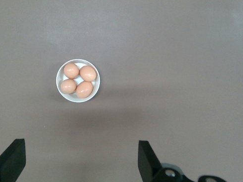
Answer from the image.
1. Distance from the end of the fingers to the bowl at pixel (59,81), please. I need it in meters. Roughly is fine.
0.38
